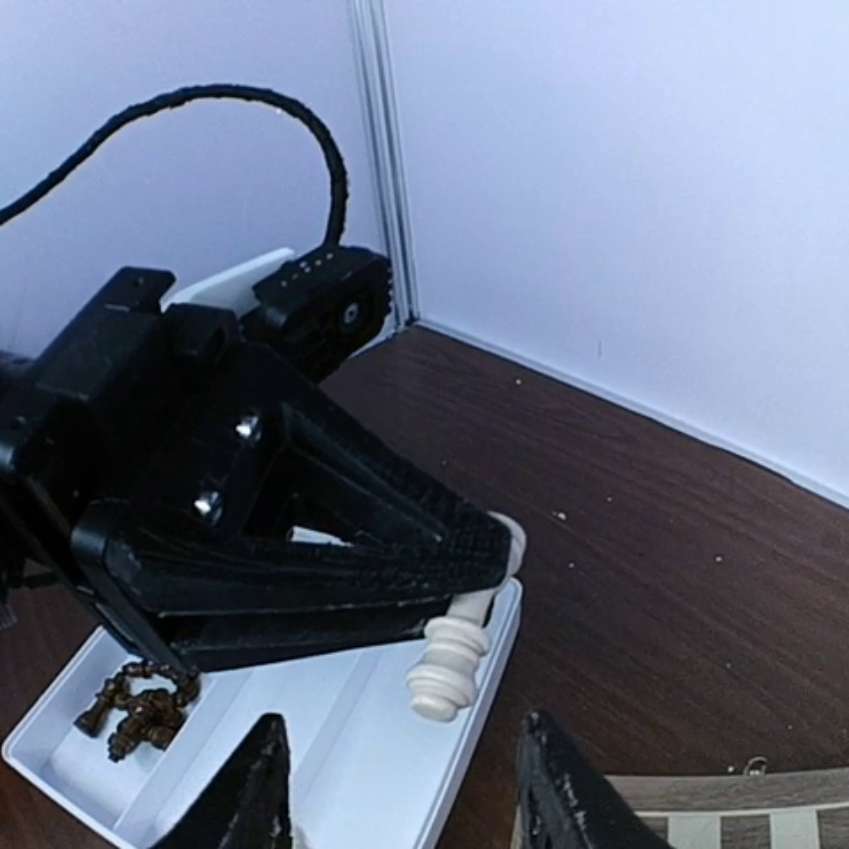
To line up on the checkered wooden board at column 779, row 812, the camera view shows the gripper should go down.
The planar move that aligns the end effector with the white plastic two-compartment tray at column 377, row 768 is 14 millimeters left and 238 millimeters down.
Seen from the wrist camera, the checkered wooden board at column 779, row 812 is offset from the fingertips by 211 millimeters right.
